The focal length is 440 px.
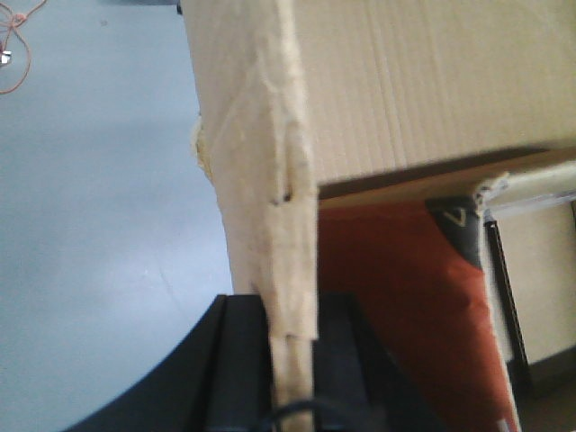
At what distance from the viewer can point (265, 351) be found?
0.09 metres

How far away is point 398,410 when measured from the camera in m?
0.07

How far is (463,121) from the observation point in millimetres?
313

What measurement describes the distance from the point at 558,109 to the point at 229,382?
341 mm

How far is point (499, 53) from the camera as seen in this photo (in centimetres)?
32.0

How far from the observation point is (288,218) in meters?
0.10

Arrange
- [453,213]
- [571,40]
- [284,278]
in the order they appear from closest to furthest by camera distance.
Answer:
[284,278], [453,213], [571,40]

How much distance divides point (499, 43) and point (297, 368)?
0.31 m

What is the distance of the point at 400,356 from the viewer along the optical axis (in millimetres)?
200

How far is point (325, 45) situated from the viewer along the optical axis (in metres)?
0.29

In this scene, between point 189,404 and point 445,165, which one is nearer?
point 189,404

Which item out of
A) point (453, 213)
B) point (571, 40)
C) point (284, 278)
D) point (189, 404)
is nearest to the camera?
point (189, 404)

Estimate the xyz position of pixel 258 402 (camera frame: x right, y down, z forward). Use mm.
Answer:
(-3, 37, 80)

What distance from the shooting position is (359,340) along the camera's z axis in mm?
92

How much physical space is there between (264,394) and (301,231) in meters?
0.03

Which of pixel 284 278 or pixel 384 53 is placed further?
pixel 384 53

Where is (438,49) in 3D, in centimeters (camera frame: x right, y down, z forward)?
(11.1, -10.2, 30.9)

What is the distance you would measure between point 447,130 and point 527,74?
7.8 centimetres

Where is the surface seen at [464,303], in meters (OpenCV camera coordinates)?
(0.065, 0.037, 0.156)

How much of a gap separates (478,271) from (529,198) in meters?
0.12

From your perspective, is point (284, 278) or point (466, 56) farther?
point (466, 56)

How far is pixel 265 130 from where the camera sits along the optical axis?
0.10 meters

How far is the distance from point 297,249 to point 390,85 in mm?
233
